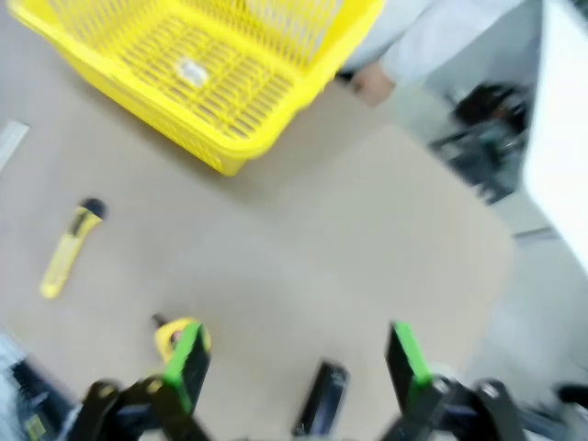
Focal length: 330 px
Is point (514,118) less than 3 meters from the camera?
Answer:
Yes.
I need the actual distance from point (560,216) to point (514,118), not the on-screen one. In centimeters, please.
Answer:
114.7 centimeters.
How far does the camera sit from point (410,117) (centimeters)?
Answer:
165.4 centimeters.
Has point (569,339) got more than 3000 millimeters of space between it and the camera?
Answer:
No.
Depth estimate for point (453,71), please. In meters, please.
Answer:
1.790 meters.
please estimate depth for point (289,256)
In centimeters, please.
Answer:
42.3 centimeters.
